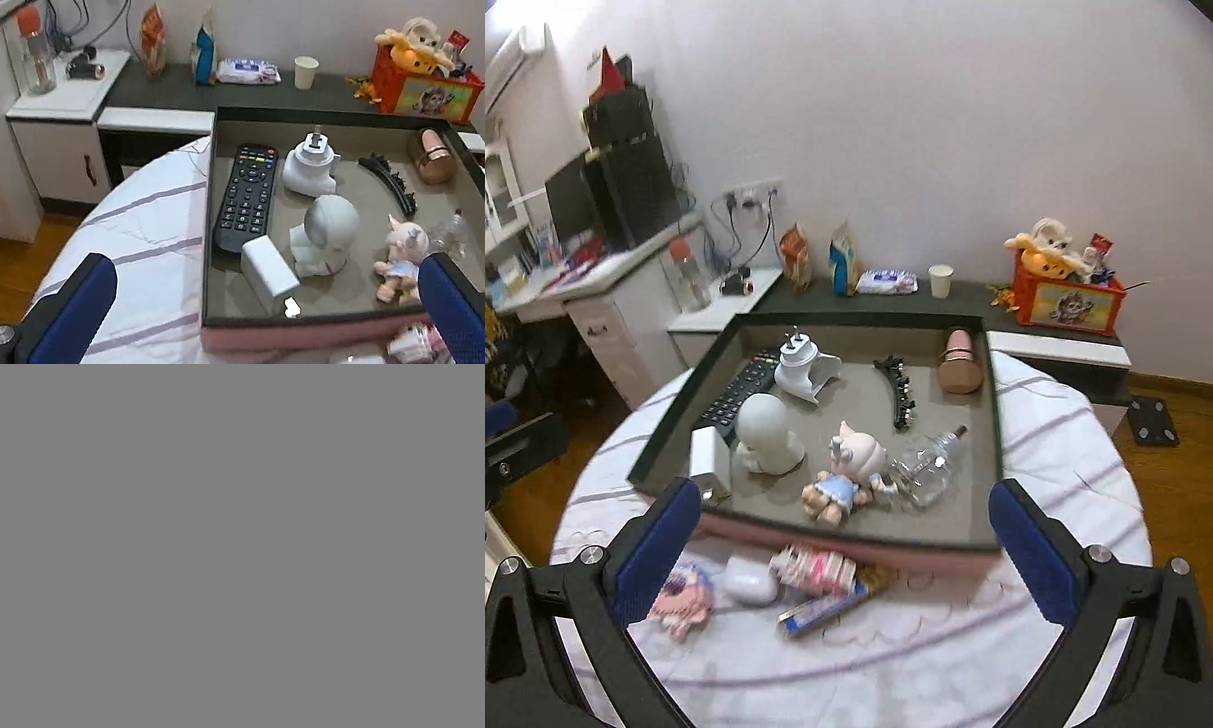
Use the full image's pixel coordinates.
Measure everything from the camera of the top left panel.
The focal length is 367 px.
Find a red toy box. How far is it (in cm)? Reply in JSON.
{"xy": [428, 83], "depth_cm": 100.7}
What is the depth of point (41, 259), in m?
1.010
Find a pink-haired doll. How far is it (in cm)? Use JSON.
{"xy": [398, 257], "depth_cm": 28.7}
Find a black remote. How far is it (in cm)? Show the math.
Position in the image: (244, 196)
Endpoints: (224, 193), (270, 207)
Span in pixels = √((270 − 224)² + (207 − 193)²) = 48 px
True span ≈ 4.5 cm
Depth = focal length × true span / span in pixels = 367 × 4.5 / 48 = 34.4 cm
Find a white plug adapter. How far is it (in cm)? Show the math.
Position in the image: (310, 164)
Endpoints: (307, 195), (312, 132)
Span in pixels = √((312 − 307)² + (195 − 132)²) = 63 px
True span ≈ 6.2 cm
Depth = focal length × true span / span in pixels = 367 × 6.2 / 63 = 36.1 cm
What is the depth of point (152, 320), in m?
0.252
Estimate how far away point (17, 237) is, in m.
1.020
